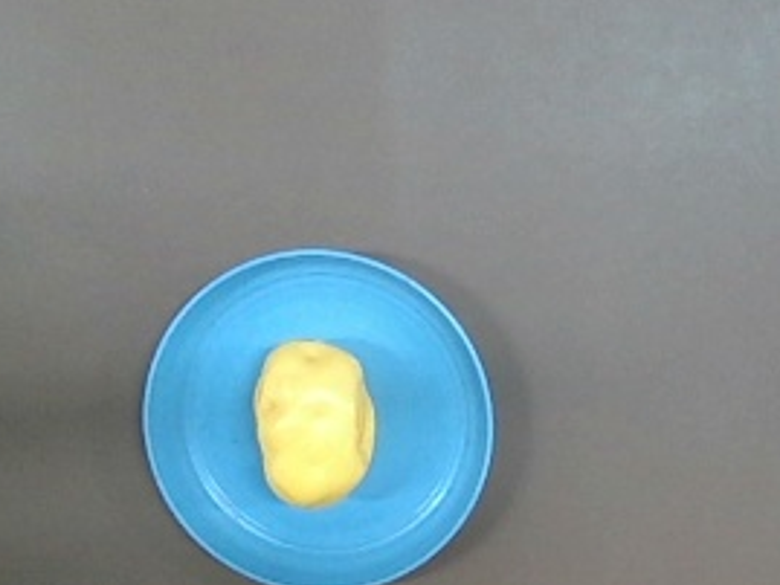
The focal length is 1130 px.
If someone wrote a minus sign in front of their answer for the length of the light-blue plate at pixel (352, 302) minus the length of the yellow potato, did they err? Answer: yes
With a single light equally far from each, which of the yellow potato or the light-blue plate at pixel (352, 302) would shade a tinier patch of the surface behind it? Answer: the yellow potato
